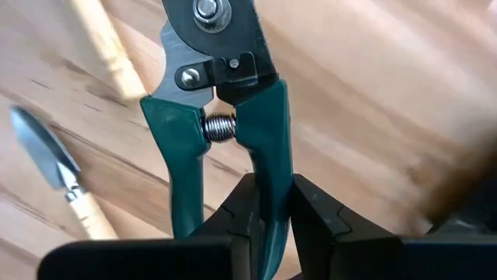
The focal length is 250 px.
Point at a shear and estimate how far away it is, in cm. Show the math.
Pixel: (218, 58)
Edge pixels: (156, 143), (288, 135)
Span in the image = sqrt((288 - 156)^2 + (143 - 135)^2) = 132 px
Actual span: about 4.8 cm
Distance = focal length * actual span / span in the image = 250 * 4.8 / 132 = 9.1 cm
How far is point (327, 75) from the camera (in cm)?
18.0
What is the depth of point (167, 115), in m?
0.089
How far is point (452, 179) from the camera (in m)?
0.198
